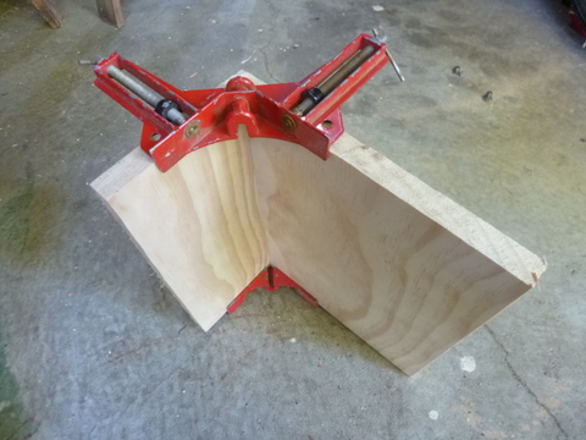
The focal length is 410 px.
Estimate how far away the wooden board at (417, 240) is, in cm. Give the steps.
Opposite edges: (253, 140), (504, 309)
Real size ≈ 29.1 cm
Size in pixels = √((504 − 253)² + (309 − 140)²) = 303 px
Depth = focal length × real size / size in pixels = 410 × 29.1 / 303 = 39.4 cm
